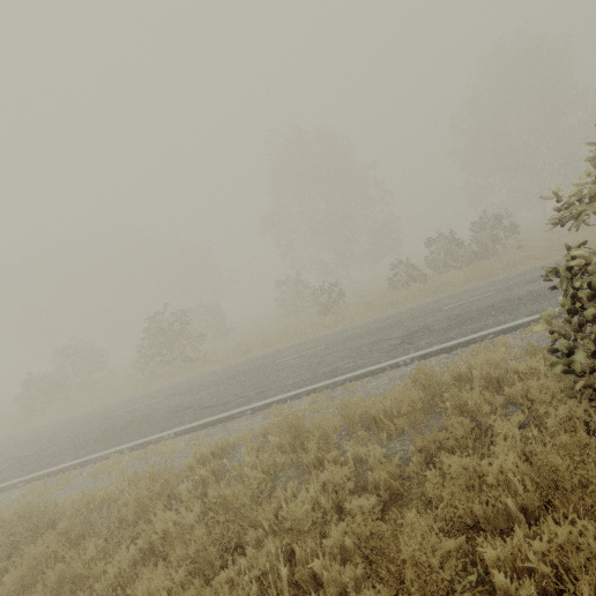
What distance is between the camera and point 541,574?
2593mm

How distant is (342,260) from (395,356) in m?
28.0

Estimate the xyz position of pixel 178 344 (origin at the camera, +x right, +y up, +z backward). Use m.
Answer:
(-6.33, -2.50, -20.25)

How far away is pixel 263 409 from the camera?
8694 millimetres

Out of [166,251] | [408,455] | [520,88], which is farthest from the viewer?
[166,251]

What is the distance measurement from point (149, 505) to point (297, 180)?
3483 centimetres

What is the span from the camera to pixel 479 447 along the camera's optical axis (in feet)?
14.0

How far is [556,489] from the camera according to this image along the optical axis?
11.0ft

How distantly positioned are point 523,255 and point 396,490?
17.4 metres

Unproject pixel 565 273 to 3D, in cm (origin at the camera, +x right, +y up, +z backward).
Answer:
(308, 28, -406)

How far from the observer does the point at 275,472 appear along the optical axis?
18.5ft

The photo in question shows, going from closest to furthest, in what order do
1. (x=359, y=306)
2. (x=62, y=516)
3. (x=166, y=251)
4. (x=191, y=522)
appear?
(x=191, y=522), (x=62, y=516), (x=359, y=306), (x=166, y=251)

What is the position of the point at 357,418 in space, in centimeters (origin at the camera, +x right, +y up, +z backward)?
(93, -186, -565)

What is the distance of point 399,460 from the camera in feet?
16.2

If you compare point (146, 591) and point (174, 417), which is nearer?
point (146, 591)

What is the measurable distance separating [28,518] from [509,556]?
6635mm

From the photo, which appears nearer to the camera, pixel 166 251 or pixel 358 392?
pixel 358 392

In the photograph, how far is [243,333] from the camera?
27631 mm

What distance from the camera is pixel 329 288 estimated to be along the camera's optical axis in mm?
22226

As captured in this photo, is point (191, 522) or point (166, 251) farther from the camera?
point (166, 251)
